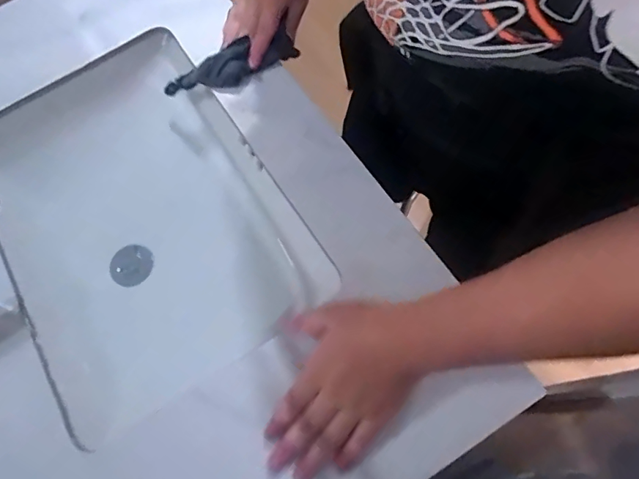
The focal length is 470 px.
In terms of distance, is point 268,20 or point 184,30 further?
point 184,30

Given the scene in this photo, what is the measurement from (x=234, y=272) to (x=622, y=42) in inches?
20.85

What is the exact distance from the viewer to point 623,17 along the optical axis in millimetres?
196

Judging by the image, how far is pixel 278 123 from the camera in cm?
54.7

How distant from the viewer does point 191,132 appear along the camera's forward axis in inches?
26.42

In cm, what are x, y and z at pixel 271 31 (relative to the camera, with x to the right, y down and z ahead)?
(-5.9, -25.3, 57.1)

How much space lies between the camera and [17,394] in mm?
478

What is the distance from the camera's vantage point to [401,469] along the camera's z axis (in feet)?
1.35

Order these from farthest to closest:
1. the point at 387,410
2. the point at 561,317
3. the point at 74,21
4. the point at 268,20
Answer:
the point at 74,21 → the point at 268,20 → the point at 387,410 → the point at 561,317

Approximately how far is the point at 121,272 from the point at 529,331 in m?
0.50

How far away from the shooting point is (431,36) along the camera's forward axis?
0.28 meters

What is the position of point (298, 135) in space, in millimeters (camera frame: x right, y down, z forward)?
(-24, -120, 540)

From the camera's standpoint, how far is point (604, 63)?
219 mm

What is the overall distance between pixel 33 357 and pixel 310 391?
296mm

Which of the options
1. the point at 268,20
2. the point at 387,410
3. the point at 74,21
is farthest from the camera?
the point at 74,21

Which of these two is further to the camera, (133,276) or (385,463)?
(133,276)

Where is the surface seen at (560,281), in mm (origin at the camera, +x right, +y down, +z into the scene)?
(158, 28, 314)

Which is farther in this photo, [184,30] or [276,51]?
[184,30]

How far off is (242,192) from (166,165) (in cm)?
11.5

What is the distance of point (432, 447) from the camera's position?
41.7 centimetres

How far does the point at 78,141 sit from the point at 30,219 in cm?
12.1

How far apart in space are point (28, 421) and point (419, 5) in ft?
1.74

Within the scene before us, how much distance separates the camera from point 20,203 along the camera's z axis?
1.966 ft
